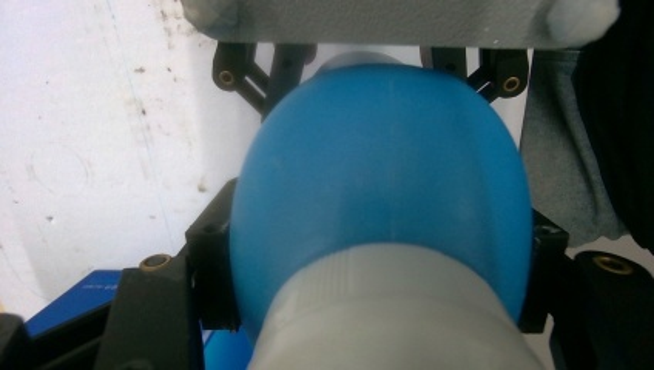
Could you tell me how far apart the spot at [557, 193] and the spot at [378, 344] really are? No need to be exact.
38 cm
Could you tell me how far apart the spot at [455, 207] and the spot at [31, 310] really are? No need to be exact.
46 cm
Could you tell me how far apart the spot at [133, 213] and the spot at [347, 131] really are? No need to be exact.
29 cm
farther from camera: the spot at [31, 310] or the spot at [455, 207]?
The spot at [31, 310]
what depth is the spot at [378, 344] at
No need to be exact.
4 cm
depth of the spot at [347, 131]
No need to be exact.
7 cm
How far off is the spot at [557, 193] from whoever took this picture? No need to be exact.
34 cm
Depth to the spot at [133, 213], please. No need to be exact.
30 cm
